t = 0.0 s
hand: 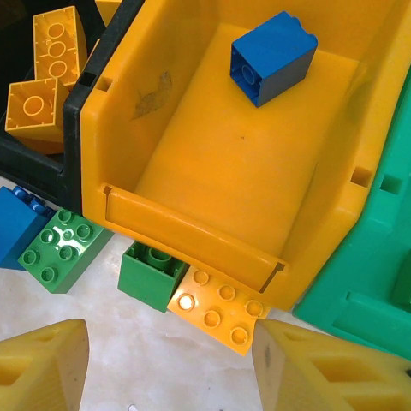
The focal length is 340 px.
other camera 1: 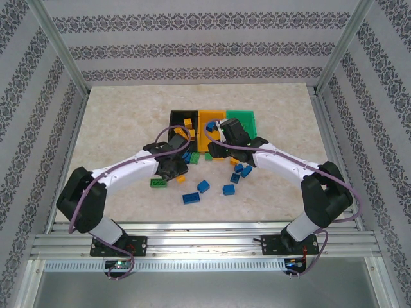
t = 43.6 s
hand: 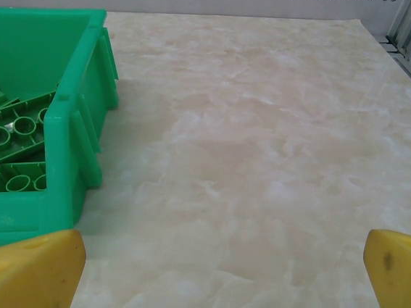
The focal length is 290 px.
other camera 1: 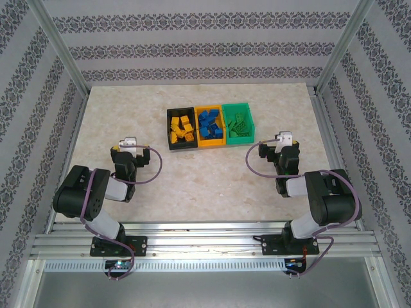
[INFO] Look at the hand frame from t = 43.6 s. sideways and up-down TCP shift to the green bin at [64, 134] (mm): left 80 and up 12
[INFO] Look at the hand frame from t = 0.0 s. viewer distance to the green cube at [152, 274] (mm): 178
